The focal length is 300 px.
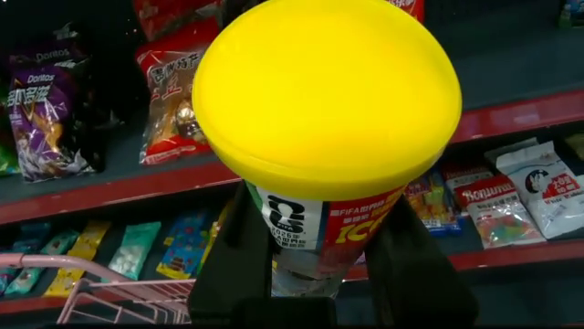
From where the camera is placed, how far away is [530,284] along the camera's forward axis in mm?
969

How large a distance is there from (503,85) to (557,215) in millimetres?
448

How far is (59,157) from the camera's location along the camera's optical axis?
57.8 cm

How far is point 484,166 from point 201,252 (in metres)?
0.843

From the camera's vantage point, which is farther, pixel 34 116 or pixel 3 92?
pixel 3 92

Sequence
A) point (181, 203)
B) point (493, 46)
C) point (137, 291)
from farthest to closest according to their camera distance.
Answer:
point (181, 203), point (137, 291), point (493, 46)

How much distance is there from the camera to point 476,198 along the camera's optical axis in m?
0.725

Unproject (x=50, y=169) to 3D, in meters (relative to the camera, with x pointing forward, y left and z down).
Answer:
(0.602, 0.497, -0.006)

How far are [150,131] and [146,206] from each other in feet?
2.111

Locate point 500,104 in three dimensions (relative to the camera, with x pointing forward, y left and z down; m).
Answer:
(0.395, -0.282, -0.091)

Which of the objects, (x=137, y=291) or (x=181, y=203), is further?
(x=181, y=203)

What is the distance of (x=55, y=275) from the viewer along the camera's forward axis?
985 mm

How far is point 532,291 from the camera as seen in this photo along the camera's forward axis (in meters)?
0.958

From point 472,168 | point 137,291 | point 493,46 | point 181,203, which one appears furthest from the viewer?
point 181,203

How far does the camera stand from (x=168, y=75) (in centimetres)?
55.5

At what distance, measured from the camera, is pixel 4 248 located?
3.711ft

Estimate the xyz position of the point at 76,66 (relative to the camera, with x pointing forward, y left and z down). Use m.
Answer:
(0.577, 0.426, -0.210)

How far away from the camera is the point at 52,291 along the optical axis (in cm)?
94.5

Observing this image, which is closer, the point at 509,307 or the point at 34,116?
the point at 34,116

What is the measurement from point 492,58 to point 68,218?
4.767 ft

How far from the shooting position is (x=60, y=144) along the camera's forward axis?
57.2 cm

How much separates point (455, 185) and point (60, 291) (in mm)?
1234

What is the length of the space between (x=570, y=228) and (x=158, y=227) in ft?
3.732
